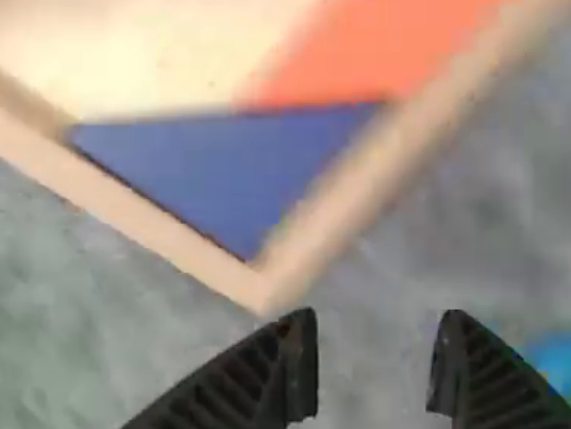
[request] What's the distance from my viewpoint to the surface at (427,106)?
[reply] Roughly 142 mm
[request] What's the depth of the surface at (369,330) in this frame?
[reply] Roughly 174 mm
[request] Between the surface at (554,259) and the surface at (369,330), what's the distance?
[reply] Roughly 49 mm
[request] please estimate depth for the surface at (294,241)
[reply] Roughly 162 mm
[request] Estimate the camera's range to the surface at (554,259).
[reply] Roughly 161 mm
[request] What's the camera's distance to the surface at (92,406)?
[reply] Roughly 192 mm
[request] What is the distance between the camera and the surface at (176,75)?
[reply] Roughly 151 mm
